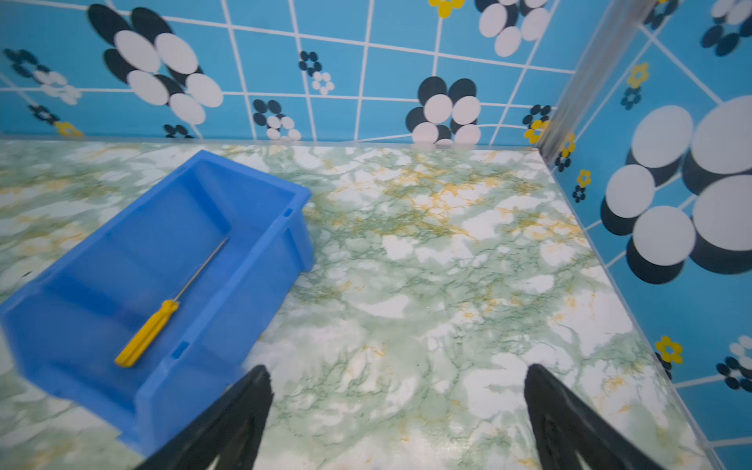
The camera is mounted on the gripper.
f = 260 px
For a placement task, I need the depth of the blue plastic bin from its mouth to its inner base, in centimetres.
10.9

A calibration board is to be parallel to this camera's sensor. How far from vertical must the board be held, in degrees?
54

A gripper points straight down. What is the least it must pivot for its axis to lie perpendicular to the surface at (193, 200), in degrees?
86

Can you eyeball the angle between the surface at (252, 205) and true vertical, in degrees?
4

